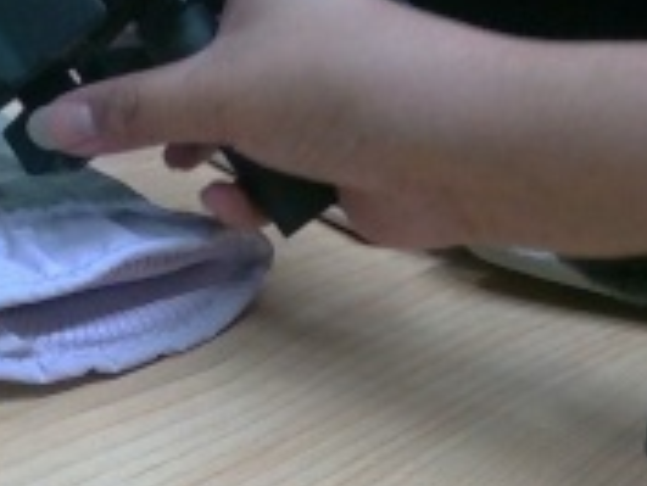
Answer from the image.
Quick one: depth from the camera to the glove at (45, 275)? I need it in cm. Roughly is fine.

Estimated at 22 centimetres.

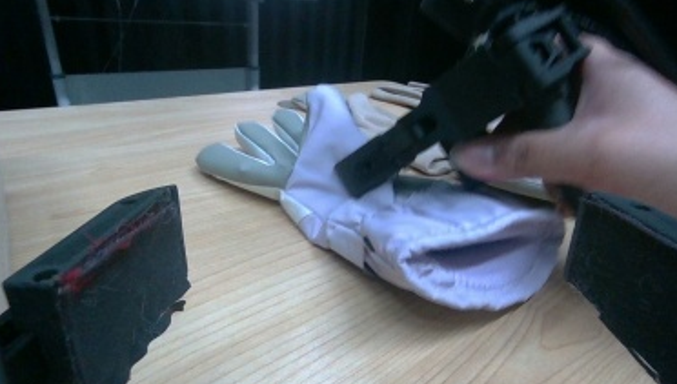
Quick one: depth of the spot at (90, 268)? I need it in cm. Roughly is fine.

Estimated at 6 centimetres.

